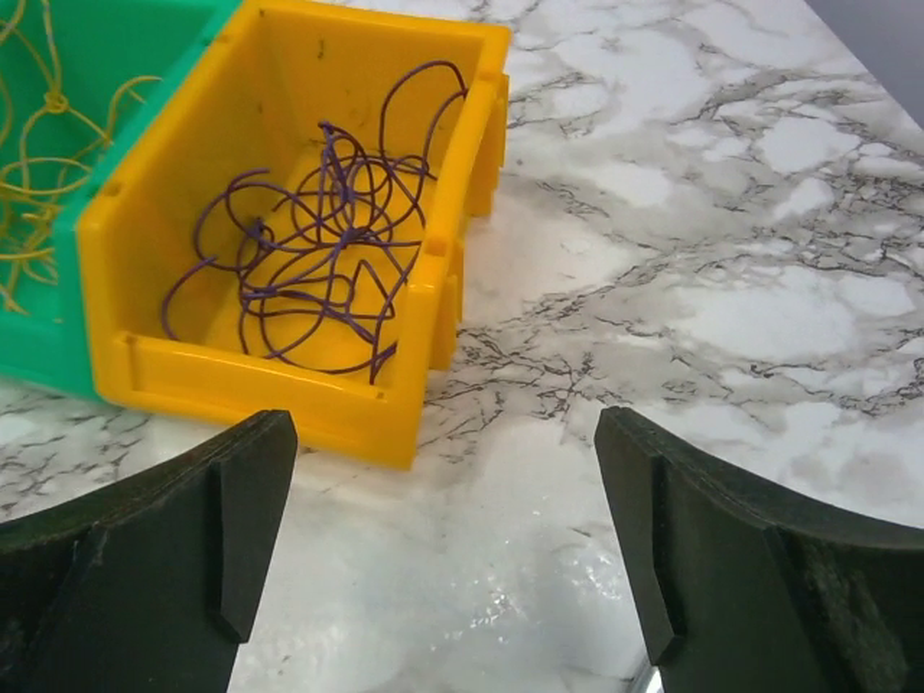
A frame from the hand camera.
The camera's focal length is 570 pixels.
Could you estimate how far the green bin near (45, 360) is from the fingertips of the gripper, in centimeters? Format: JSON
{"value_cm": 16.1}
